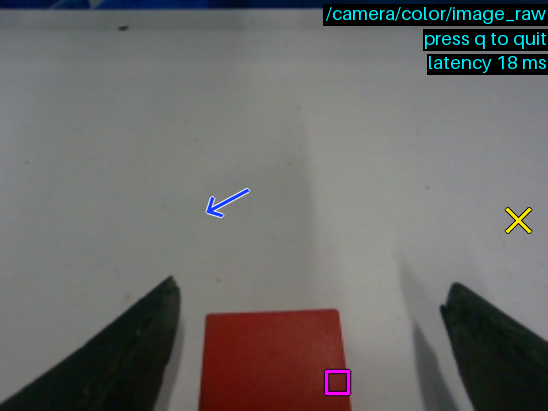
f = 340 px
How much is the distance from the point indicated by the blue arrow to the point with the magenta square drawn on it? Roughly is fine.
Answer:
Estimated: 9 centimetres.
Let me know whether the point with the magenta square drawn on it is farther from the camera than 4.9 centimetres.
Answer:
Yes.
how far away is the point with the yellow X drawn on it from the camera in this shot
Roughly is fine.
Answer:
I'd say 14 centimetres.
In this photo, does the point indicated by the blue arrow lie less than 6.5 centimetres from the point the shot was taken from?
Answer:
No.
